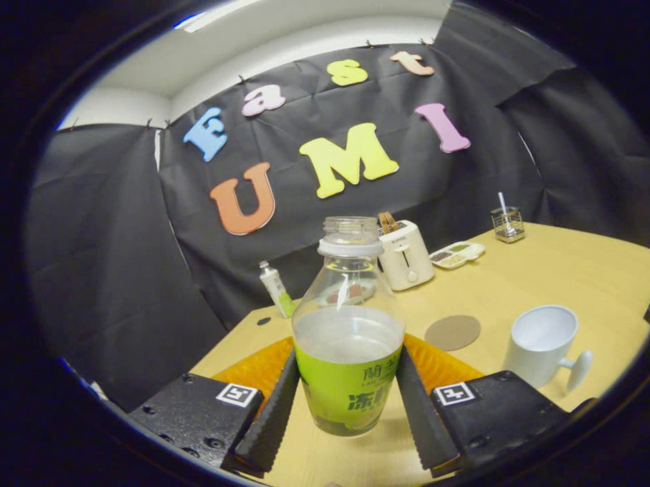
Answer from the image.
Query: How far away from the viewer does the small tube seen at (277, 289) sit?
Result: 0.601 m
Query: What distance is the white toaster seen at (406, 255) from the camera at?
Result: 0.481 m
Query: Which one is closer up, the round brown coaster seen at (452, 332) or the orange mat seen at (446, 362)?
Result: the orange mat
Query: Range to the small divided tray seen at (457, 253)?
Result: 0.560 m
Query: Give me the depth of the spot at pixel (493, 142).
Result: 0.635 m
